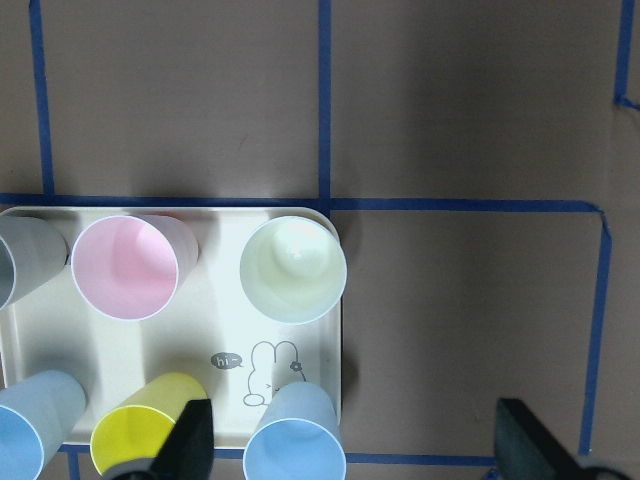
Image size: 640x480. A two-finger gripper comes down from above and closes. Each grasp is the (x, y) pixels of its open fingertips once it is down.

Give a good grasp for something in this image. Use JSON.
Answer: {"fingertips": [[124, 205], [178, 304]]}

